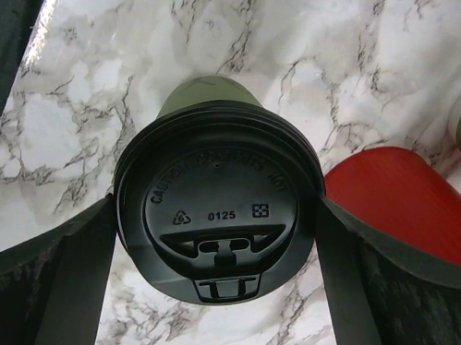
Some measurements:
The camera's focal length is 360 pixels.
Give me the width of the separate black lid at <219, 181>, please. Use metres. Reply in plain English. To fit around the separate black lid at <219, 181>, the fingers should spread 0.080 metres.
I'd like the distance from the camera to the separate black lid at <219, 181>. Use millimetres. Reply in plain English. Along the camera's viewing axis, the separate black lid at <219, 181> is 133 millimetres out.
